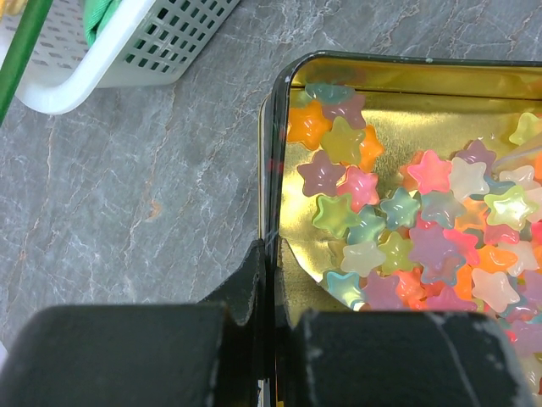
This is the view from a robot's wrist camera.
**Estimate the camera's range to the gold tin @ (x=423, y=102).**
0.16 metres.

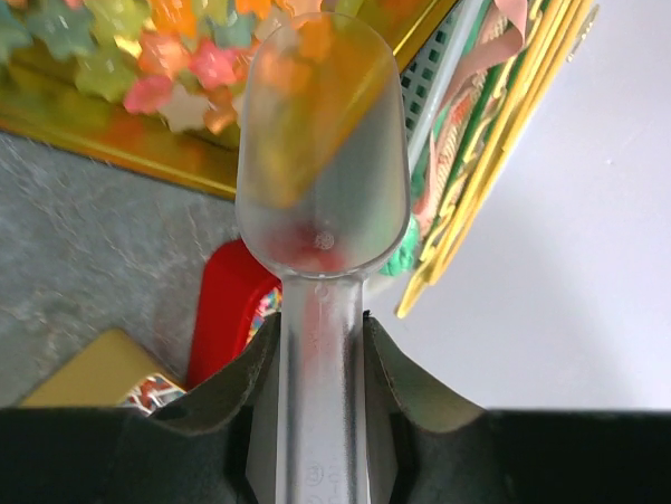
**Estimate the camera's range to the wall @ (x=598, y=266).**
0.50 metres.

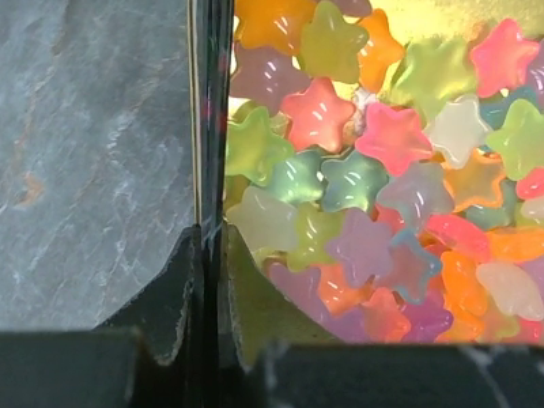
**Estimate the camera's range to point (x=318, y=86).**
0.16 metres.

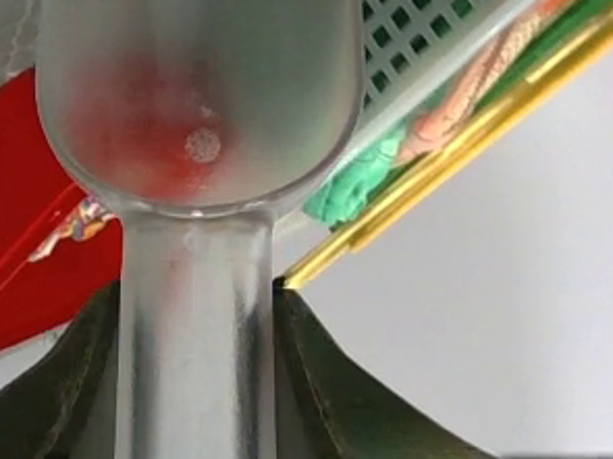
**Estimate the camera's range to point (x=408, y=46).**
0.31 metres.

